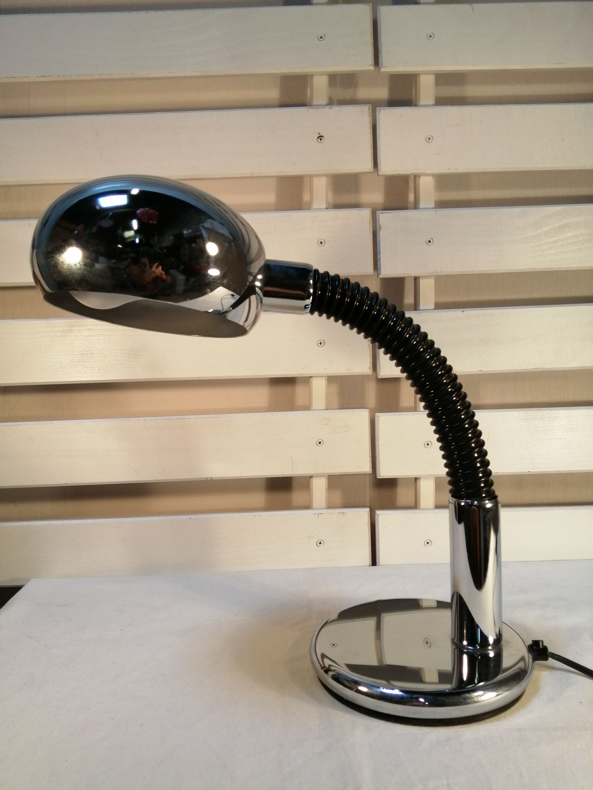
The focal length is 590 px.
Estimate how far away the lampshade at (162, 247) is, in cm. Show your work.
Opposite edges: (33, 233), (264, 272)
True size ≈ 17.7 cm
Size in the image = √((264 - 33)² + (272 - 233)²) = 234 px
Distance from the camera = focal length · true size / size in the image = 590 · 17.7 / 234 = 44.6 cm
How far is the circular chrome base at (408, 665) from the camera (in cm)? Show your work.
Opposite edges: (311, 660), (533, 660)
True size ≈ 17.7 cm
Size in the image = 533 - 311 = 222 px
Distance from the camera = focal length · true size / size in the image = 590 · 17.7 / 222 = 47.0 cm
